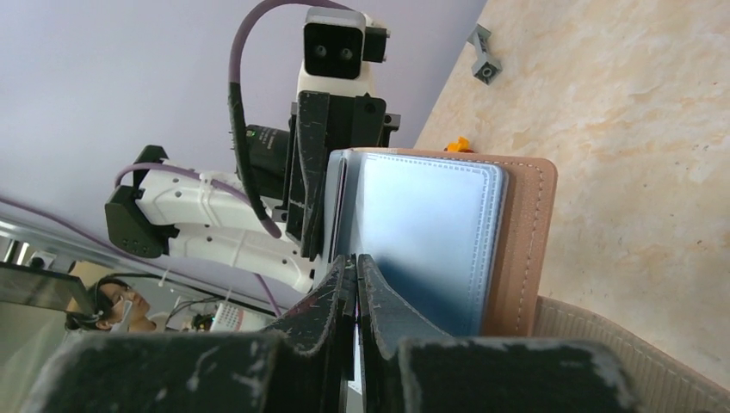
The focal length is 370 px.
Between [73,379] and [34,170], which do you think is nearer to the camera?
[73,379]

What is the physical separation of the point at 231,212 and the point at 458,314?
344mm

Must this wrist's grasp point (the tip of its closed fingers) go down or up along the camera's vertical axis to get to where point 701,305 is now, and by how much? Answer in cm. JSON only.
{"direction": "down", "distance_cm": 4.2}

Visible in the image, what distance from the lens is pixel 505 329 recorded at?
107 mm

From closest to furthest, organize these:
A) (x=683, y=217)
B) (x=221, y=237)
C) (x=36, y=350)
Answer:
(x=683, y=217), (x=221, y=237), (x=36, y=350)

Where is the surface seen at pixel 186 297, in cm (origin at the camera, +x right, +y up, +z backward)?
(-39.5, -19.5, -81.7)

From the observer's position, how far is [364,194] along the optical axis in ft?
0.53

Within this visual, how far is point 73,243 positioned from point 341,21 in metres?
0.77

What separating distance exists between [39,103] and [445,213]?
84.6 centimetres

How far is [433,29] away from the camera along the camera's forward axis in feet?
2.52

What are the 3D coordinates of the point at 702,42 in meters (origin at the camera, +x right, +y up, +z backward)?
(0.277, 0.137, -0.302)

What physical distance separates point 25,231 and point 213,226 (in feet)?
1.71

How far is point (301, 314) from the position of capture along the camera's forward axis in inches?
3.37

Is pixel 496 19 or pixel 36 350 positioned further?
pixel 36 350

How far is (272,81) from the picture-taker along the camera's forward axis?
735 millimetres

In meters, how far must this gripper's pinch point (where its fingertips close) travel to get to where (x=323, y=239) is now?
0.06

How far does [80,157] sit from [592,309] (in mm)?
857

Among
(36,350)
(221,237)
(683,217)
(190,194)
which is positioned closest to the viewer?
(683,217)

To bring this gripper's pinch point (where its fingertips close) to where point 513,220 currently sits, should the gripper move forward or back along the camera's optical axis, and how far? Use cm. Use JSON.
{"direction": "back", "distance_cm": 4.4}

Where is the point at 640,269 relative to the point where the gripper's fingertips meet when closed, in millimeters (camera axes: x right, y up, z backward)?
(212, -25, -130)

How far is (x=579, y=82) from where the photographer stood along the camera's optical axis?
41.2cm

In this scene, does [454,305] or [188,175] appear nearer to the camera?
[454,305]

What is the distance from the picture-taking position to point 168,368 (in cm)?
3.2

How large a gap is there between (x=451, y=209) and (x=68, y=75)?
32.20 inches

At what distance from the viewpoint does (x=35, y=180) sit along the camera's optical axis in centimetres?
70.3

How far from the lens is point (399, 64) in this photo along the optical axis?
77.6 cm

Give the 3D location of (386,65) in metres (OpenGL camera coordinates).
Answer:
(0.045, 0.298, -0.772)
